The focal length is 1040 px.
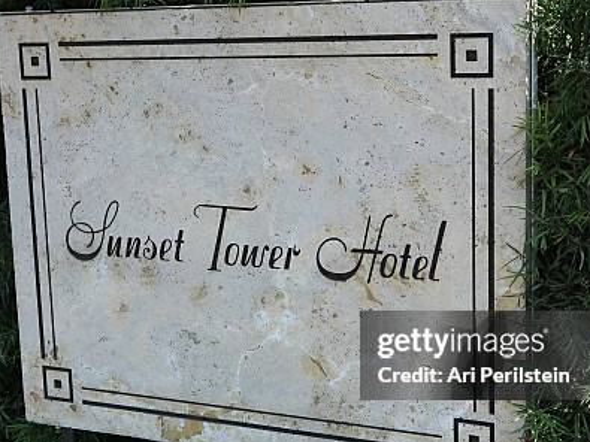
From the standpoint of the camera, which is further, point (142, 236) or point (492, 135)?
point (142, 236)

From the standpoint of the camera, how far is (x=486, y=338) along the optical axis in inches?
103

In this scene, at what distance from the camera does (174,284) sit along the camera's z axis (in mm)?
2998

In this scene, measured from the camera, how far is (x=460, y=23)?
8.24ft

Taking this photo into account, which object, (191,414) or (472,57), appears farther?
(191,414)

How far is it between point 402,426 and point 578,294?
1.94ft

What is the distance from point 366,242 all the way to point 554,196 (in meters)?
0.51

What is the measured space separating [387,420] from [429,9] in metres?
1.07

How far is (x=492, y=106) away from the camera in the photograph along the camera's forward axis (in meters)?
2.51

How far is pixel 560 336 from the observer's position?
8.34ft

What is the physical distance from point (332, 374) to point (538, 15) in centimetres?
107

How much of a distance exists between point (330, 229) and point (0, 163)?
1453mm

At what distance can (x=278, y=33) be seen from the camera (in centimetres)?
273

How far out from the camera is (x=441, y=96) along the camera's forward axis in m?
2.56

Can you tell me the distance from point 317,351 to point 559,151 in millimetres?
852

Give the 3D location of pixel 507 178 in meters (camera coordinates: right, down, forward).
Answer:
(0.51, -0.10, 2.52)

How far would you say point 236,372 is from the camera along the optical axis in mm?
2958

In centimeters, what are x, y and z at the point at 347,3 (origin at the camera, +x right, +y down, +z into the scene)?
(13, -54, 262)

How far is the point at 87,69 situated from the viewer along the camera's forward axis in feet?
9.92

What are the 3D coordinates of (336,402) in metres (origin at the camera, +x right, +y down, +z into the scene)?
(0.11, 0.50, 2.82)

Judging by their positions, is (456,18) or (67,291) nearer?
(456,18)
